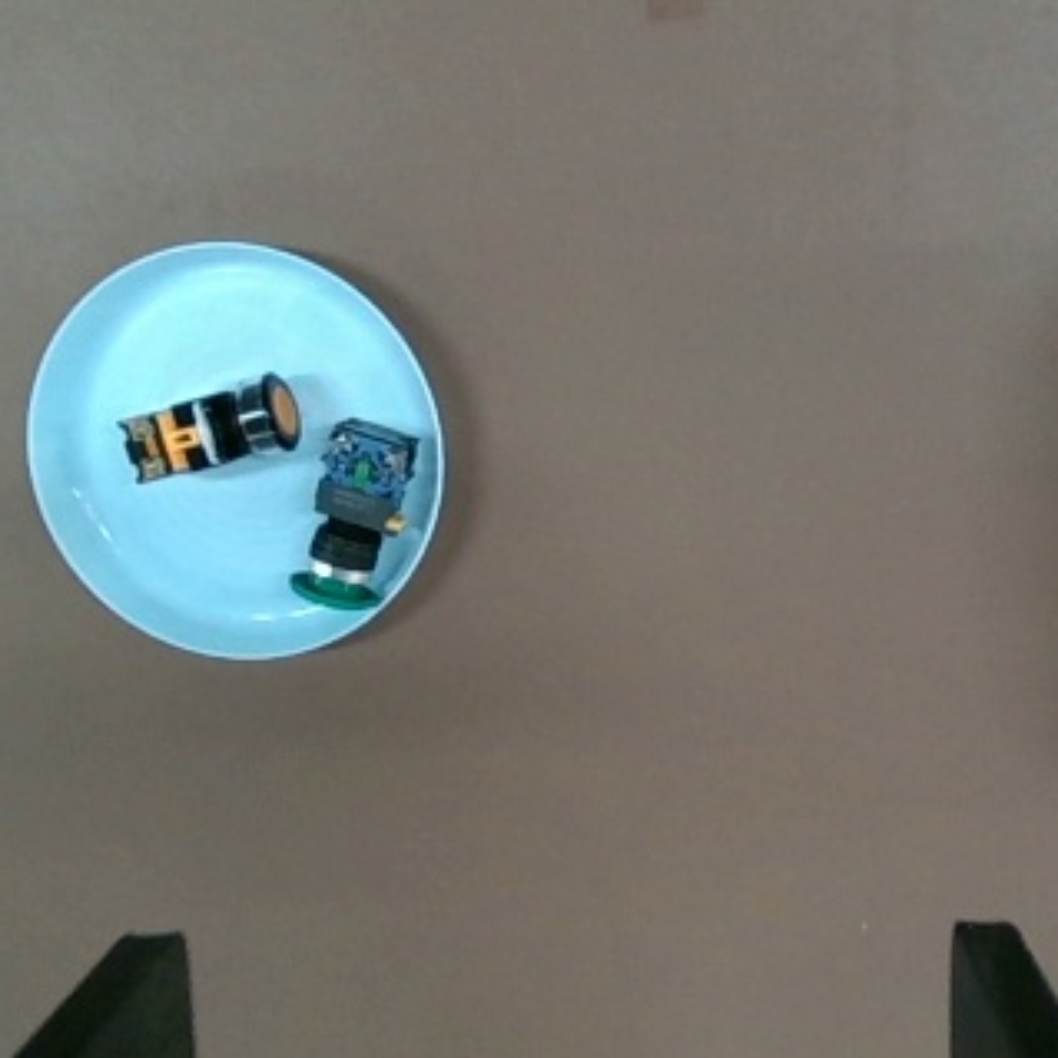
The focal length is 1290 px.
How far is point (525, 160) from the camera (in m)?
0.547
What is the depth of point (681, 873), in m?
0.604
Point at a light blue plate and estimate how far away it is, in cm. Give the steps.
Pixel: (190, 552)
Endpoints: (95, 592), (376, 311)
Size in pixels = √((376 - 95)² + (592 - 311)²) = 397 px
True size ≈ 18.4 cm
Depth = focal length · true size / size in pixels = 1290 · 18.4 / 397 = 59.8 cm
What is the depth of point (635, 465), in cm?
57.0
